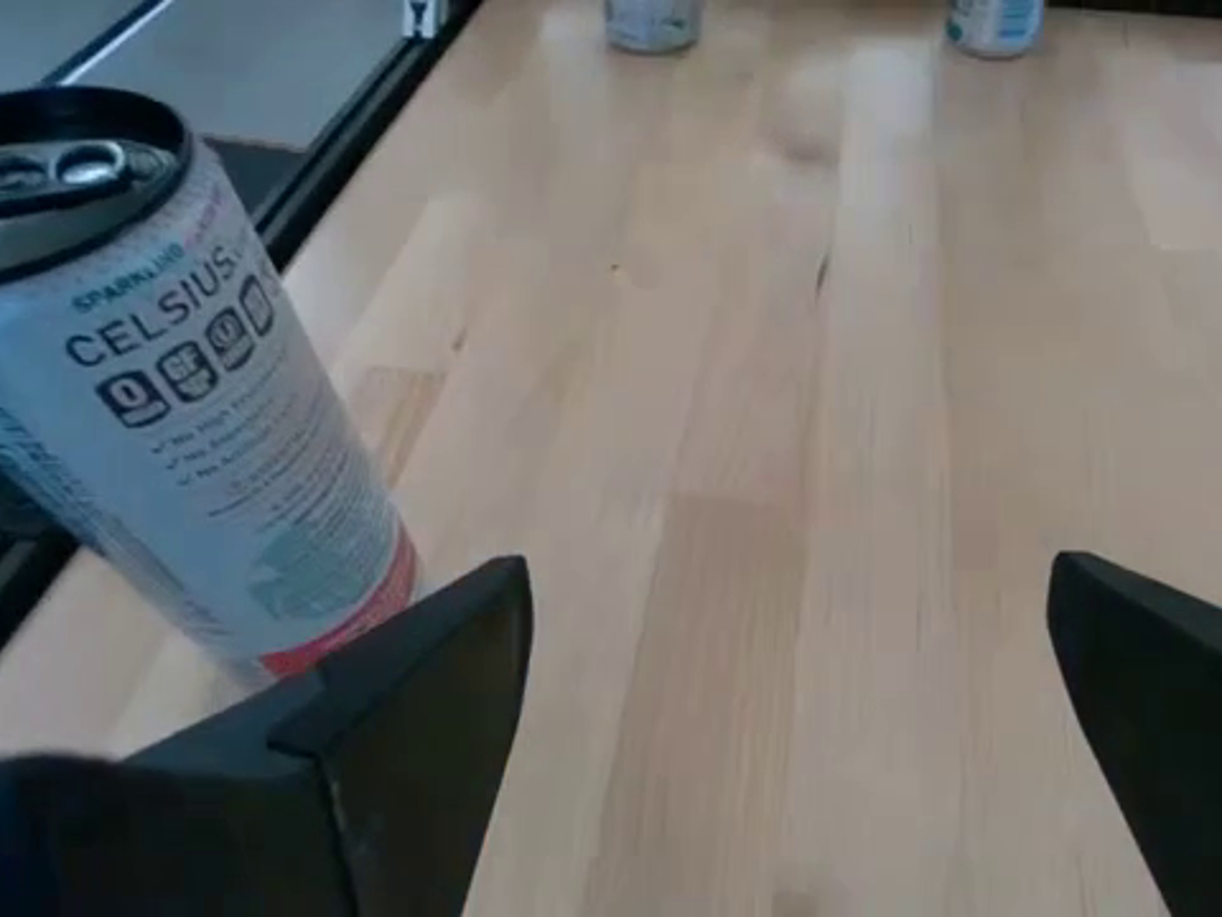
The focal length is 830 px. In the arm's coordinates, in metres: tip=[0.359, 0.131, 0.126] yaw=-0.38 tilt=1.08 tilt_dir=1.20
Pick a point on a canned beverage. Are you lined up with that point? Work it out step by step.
Canned beverage: at (105, 347)
Where the gripper would land, going straight down: (758, 871)
Offset right in the image ≈ -0.103 m
Offset up in the image ≈ 0.036 m
Image right, in the arm's axes = (cos(yaw), sin(yaw)) = (cos(-0.38), sin(-0.38)) = (0.929, -0.371)
Image up, in the arm's axes = (-sin(yaw), cos(yaw)) = (0.371, 0.929)
Move = offset right × image right + offset up × image up = -0.103 × (0.929, -0.371) + 0.036 × (0.371, 0.929) = (-0.082, 0.072) m
Goal = tip + move = (0.359, 0.131) + (-0.082, 0.072) = (0.277, 0.203) m
Length of the move = √((-0.082)² + 0.072²) = 0.109 m
Lined up (within 0.02 m)? 0.109 ≥ 0.02, so no
